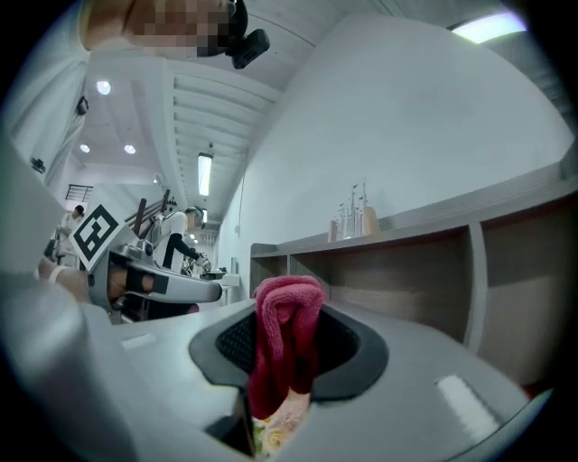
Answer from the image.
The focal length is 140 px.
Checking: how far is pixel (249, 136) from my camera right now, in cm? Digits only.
169.7
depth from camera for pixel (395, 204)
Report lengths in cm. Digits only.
23.7
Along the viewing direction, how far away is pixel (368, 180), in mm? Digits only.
293
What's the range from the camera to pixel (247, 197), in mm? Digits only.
1370
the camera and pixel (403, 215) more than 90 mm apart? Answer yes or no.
Yes
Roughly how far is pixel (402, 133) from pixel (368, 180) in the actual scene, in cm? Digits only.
14.2
